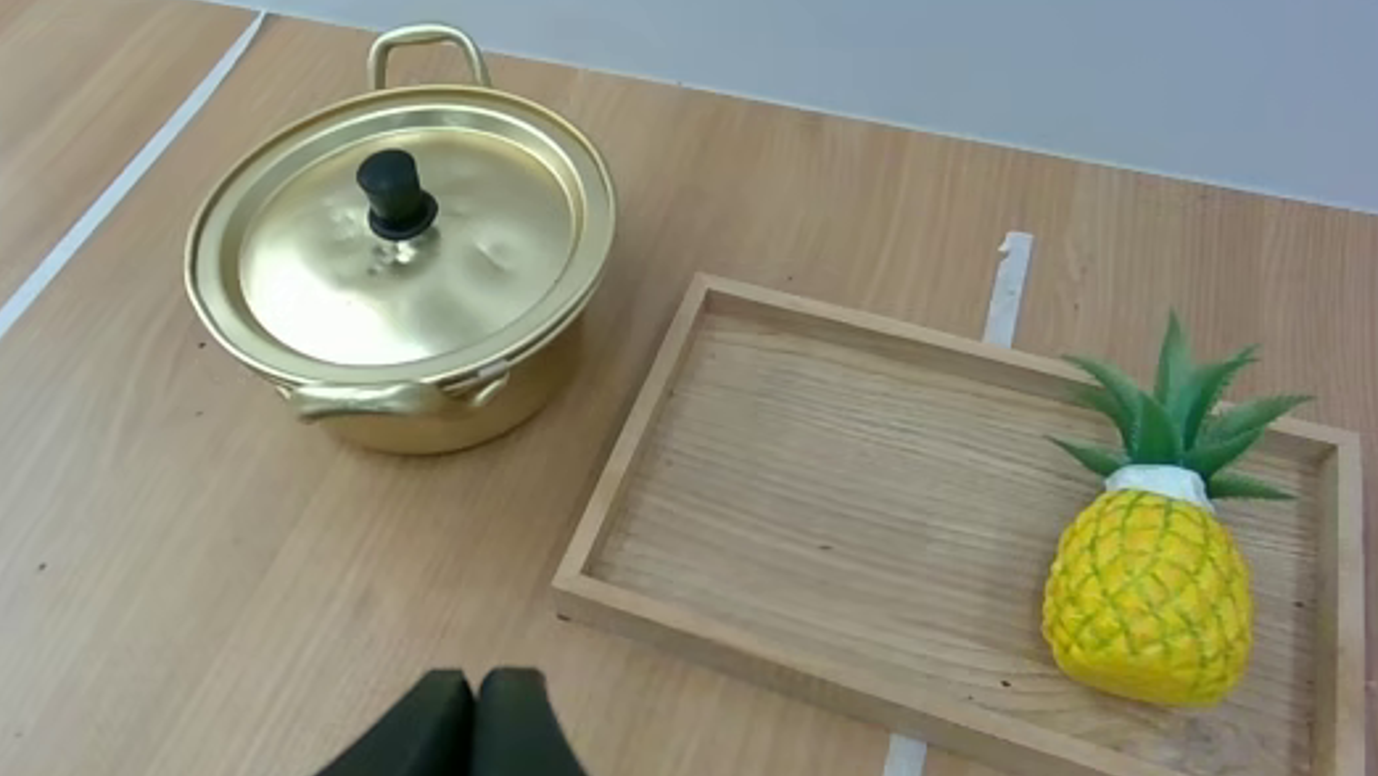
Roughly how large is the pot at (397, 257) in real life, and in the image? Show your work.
Actual size ≈ 16.2 cm
Edge pixels: (290, 128), (555, 393)
Apparent size = √((555 − 290)² + (393 − 128)²) = 375 px
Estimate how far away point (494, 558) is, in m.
0.40
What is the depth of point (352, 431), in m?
0.41
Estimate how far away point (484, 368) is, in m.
0.35
